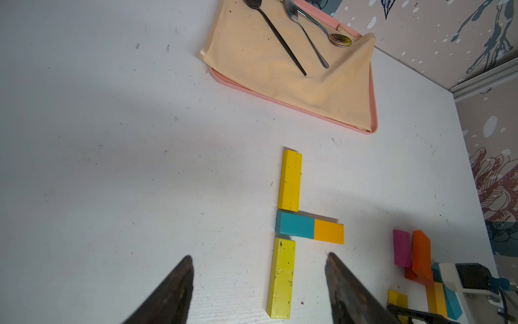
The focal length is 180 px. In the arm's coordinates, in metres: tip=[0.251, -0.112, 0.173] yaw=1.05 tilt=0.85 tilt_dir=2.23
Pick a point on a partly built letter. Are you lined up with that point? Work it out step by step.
Partly built letter: pixel (295, 228)
Going straight down, the gripper lands at: (208, 235)
Error right in the image ≈ 0.122 m
Error up in the image ≈ 0.007 m
Image right, in the arm's axes = (cos(yaw), sin(yaw)) = (cos(1.05), sin(1.05)) = (0.498, 0.867)
Image up, in the arm's axes = (-sin(yaw), cos(yaw)) = (-0.867, 0.498)
Move = error right · image right + error up · image up = 0.122 · (0.498, 0.867) + 0.007 · (-0.867, 0.498) = (0.055, 0.109) m
Goal = tip + move = (0.251, -0.112) + (0.055, 0.109) = (0.306, -0.003) m
Length of the move = √(0.055² + 0.109²) = 0.122 m
Lined up (within 0.02 m)? 0.122 ≥ 0.02, so no
